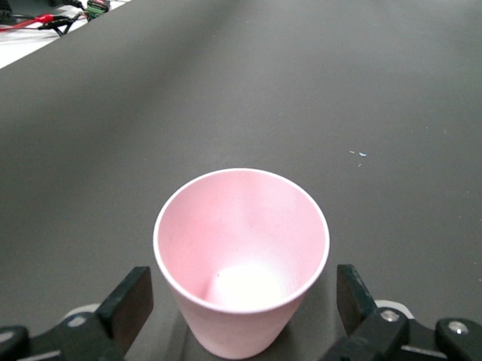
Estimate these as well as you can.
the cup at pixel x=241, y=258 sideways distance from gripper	Left: 5 mm
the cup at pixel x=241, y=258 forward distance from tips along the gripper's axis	38 mm
